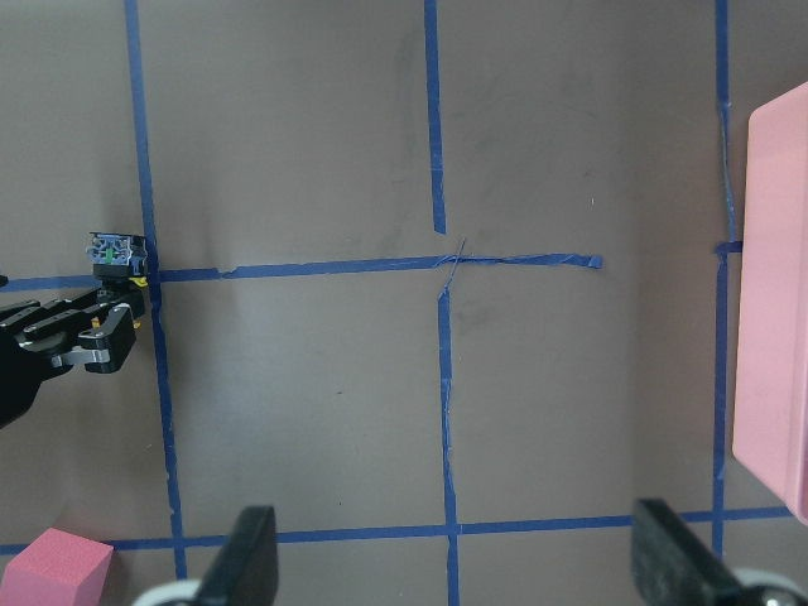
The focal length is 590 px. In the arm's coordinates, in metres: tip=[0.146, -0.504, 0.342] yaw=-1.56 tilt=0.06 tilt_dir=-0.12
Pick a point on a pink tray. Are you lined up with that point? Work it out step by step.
Pink tray: at (770, 438)
Going straight down, the gripper lands at: (421, 354)
Gap right in the image ≈ 0.263 m
Gap up in the image ≈ -0.065 m
Image right, in the arm's axes = (cos(yaw), sin(yaw)) = (cos(-1.56), sin(-1.56)) = (0.011, -1.000)
Image up, in the arm's axes = (-sin(yaw), cos(yaw)) = (1.000, 0.011)
Move = gap right · image right + gap up · image up = 0.263 · (0.011, -1.000) + (-0.065) · (1.000, 0.011) = (-0.062, -0.264) m
Target = tip + move = (0.146, -0.504) + (-0.062, -0.264) = (0.084, -0.768) m
Length of the move = √((-0.062)² + (-0.264)²) = 0.271 m
Lined up (within 0.02 m)? 0.271 ≥ 0.02, so no
